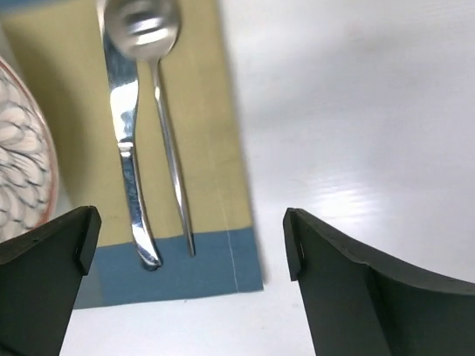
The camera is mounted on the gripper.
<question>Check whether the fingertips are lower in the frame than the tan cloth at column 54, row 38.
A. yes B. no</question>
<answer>A.</answer>
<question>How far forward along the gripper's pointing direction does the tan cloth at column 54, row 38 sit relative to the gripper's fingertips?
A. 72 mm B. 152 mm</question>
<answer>B.</answer>
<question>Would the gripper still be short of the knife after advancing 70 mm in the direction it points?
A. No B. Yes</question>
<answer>B.</answer>
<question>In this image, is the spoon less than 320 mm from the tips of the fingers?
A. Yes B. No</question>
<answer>A.</answer>
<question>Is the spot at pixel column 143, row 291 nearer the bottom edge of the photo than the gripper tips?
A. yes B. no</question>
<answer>A.</answer>
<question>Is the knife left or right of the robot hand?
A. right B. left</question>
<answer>B.</answer>
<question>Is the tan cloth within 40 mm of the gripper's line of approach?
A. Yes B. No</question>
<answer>B.</answer>
